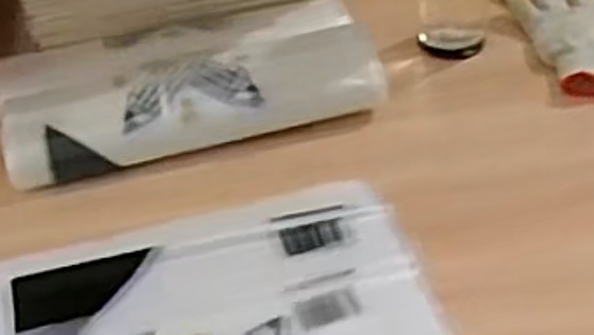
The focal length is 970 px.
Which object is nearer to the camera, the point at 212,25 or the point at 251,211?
the point at 251,211

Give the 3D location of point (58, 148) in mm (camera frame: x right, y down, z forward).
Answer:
(-209, -17, 845)

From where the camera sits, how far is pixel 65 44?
961 mm

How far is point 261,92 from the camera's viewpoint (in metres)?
0.876

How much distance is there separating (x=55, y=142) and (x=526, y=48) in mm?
465

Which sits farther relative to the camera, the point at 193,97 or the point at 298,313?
the point at 193,97

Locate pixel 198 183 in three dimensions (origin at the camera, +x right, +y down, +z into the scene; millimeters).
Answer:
(-85, 14, 841)

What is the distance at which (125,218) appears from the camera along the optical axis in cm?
81.5

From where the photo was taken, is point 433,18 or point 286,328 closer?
point 286,328

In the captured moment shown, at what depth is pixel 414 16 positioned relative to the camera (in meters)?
1.008

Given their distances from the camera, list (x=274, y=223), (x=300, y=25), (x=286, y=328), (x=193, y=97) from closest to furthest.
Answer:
1. (x=286, y=328)
2. (x=274, y=223)
3. (x=193, y=97)
4. (x=300, y=25)

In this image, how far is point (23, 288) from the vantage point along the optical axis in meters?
0.750

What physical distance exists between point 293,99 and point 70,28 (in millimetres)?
243

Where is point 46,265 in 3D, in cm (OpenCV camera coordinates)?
(-20.1, 7.9, 77.3)

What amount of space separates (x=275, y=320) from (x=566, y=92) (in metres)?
0.371

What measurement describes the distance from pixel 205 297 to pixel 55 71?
1.063ft

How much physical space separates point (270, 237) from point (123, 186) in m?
0.146

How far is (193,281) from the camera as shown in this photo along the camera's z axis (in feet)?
2.445

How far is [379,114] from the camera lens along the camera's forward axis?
89.9 cm

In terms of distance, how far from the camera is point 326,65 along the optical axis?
0.900 meters

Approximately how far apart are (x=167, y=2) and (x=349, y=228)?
1.127 ft

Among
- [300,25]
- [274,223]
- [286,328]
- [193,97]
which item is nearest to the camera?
[286,328]

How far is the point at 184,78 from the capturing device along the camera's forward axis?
879mm
